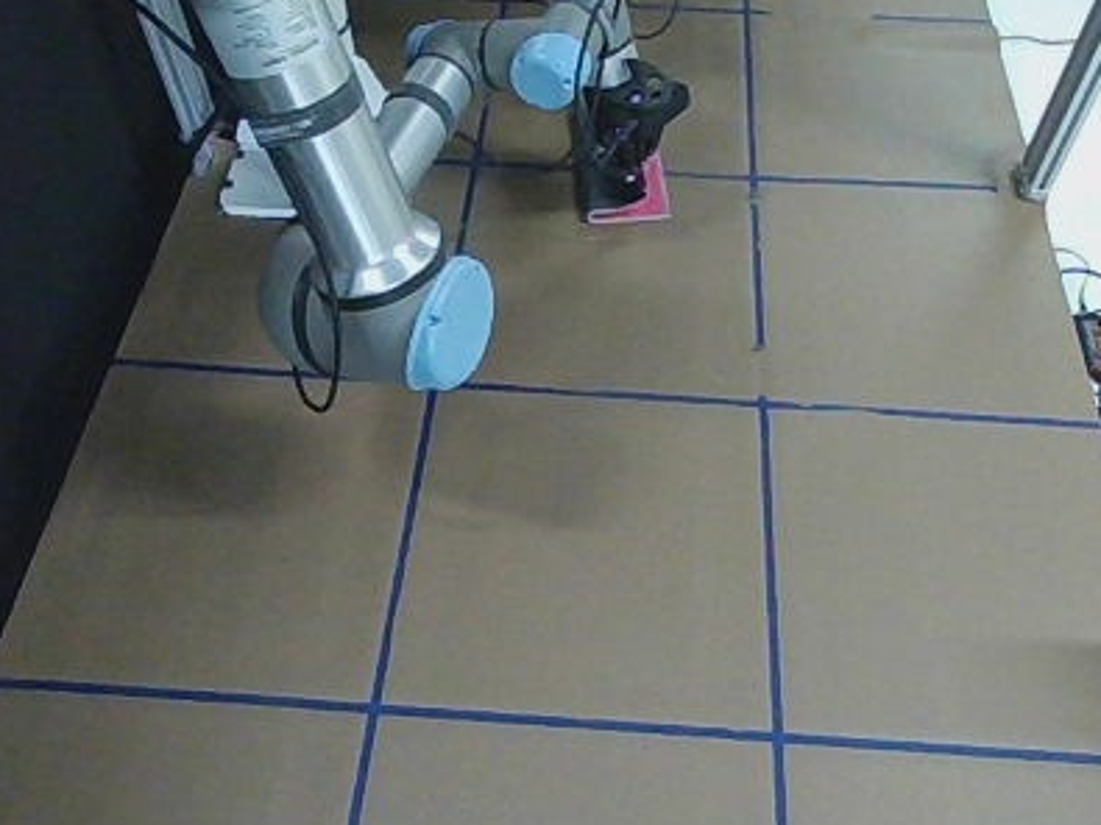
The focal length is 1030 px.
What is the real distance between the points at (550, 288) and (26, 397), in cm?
65.9
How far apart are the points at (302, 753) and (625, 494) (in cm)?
43.5
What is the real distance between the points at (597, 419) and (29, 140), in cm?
73.7
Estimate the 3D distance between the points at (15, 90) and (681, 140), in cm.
85.9
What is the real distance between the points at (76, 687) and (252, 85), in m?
0.654
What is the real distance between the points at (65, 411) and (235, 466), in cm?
31.7
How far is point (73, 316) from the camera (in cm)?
136.5
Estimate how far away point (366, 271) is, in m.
0.824
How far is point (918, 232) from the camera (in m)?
1.402
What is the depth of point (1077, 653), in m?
1.056
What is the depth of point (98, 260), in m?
1.417
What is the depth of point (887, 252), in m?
1.389
